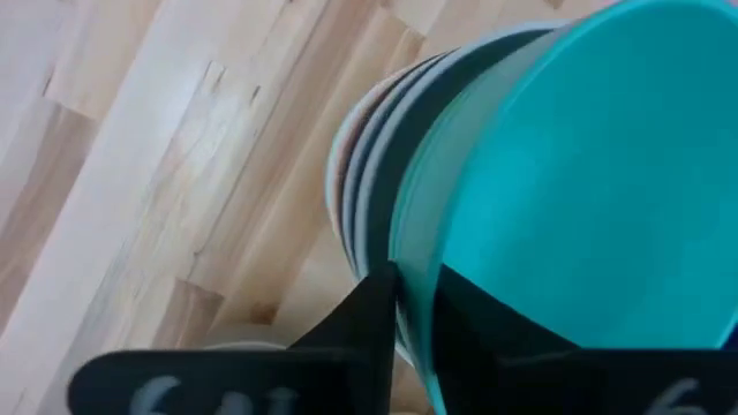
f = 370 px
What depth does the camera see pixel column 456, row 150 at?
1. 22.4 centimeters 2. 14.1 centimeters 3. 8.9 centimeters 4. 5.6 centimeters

3

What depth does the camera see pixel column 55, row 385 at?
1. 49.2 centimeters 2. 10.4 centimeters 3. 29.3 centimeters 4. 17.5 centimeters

3

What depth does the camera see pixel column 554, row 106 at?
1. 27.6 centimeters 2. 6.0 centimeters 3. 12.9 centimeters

3

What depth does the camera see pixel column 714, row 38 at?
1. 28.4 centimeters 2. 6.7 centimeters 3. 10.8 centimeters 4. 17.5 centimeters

3

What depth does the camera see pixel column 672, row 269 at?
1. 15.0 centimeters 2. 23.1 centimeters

1

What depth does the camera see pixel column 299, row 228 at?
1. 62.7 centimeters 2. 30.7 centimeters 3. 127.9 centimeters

2

